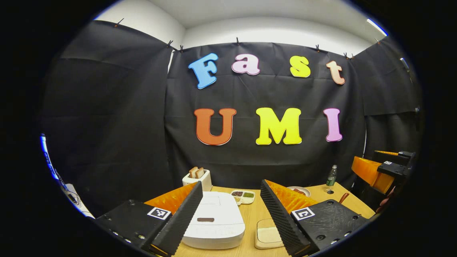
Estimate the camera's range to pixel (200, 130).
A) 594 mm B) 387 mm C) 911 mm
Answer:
C)
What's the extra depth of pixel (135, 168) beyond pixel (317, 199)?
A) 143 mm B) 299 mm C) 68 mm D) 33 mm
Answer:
A)
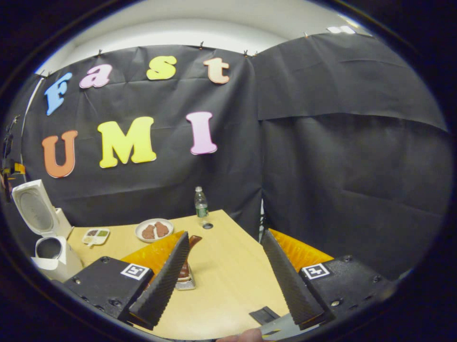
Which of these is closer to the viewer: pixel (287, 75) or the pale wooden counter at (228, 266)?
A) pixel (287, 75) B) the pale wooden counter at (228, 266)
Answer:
B)
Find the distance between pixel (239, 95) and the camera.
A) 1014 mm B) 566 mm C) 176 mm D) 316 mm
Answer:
A)
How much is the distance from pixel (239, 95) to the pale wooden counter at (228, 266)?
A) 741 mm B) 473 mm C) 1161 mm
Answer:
C)
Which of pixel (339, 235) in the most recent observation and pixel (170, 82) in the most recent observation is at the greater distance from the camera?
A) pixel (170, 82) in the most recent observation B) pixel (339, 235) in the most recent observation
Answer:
A)
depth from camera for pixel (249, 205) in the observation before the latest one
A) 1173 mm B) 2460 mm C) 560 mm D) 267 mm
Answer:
C)
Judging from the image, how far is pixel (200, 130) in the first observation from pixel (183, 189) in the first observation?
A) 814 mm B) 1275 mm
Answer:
A)
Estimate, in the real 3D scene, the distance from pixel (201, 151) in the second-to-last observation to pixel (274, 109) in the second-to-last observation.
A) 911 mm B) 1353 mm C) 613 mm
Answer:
C)
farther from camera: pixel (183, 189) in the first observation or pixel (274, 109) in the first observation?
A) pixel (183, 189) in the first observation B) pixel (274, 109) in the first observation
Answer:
B)
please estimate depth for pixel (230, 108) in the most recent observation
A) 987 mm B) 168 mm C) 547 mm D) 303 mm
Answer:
A)
